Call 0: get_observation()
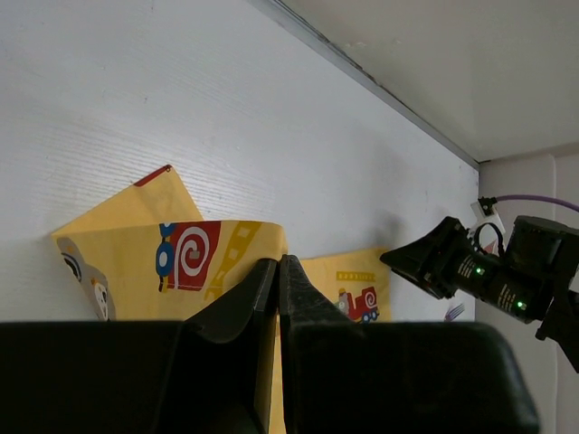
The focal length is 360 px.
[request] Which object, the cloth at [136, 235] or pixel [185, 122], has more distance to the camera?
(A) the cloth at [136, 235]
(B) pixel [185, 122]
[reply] B
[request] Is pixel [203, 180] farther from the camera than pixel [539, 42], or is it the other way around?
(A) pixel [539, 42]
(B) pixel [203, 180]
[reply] A
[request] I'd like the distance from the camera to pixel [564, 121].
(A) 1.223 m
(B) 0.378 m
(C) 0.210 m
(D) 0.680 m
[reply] D
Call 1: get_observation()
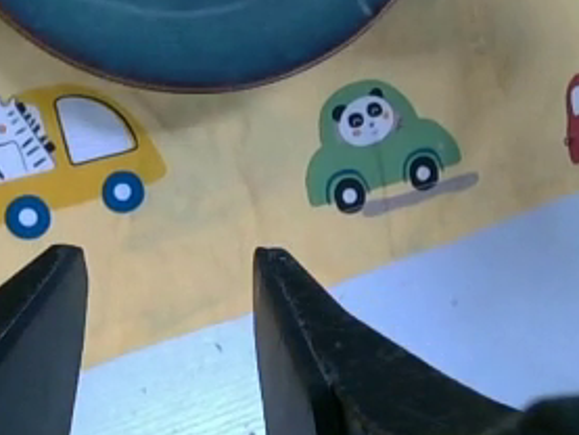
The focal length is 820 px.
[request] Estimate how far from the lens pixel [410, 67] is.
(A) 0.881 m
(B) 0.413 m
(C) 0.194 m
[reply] B
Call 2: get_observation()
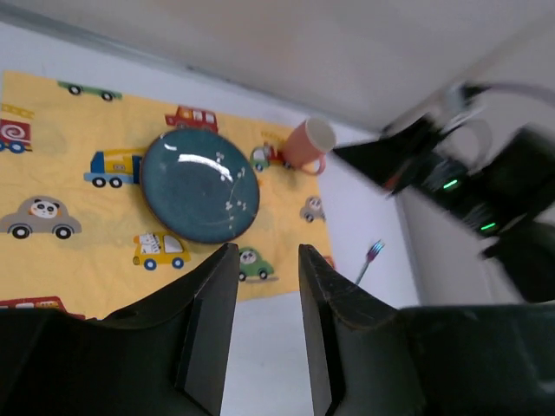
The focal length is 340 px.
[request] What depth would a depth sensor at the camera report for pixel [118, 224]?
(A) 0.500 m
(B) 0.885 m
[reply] A
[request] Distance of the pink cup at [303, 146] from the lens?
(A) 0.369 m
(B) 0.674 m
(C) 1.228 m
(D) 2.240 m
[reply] B
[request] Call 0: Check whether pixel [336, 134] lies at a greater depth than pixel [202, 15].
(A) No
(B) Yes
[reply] B
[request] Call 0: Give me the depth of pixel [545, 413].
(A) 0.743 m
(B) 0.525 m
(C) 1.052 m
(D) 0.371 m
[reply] A
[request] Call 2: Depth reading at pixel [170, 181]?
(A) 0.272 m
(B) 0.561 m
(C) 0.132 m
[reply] B
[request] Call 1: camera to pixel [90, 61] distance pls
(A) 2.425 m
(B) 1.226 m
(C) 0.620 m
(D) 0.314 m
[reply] D
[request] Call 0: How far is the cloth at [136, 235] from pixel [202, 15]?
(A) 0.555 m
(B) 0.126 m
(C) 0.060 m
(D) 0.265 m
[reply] D
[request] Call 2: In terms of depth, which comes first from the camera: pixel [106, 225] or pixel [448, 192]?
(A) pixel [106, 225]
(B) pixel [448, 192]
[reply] B
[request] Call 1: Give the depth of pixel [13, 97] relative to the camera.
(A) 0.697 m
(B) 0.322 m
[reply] B
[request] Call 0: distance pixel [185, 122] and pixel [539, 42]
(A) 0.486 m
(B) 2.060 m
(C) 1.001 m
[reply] A
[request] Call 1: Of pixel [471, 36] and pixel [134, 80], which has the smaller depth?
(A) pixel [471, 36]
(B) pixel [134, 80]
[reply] B
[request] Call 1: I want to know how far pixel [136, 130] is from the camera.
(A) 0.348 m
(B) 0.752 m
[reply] A
